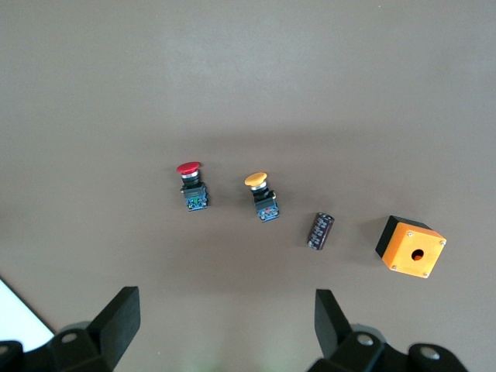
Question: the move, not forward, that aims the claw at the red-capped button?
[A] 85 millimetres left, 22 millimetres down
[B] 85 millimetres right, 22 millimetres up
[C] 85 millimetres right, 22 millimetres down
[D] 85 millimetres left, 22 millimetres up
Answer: D

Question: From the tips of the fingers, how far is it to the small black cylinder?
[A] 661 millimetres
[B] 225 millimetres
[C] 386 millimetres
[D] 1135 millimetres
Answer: C

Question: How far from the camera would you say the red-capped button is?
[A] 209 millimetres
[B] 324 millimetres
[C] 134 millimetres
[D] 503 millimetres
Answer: D

